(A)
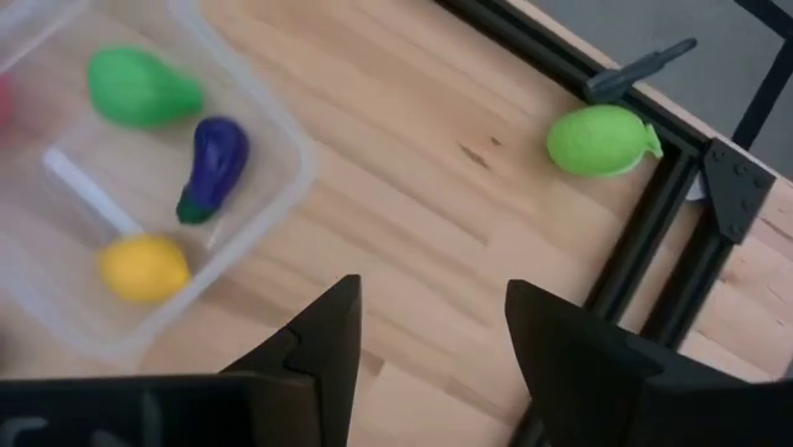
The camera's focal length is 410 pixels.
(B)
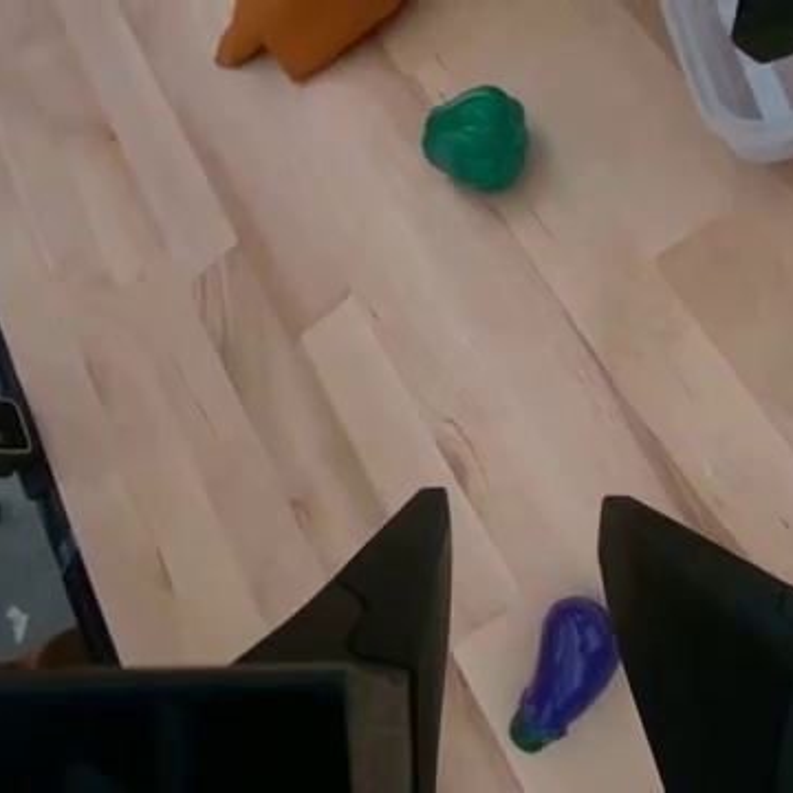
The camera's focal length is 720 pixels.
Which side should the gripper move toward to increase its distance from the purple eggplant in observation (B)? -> left
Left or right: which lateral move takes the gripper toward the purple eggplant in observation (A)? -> left
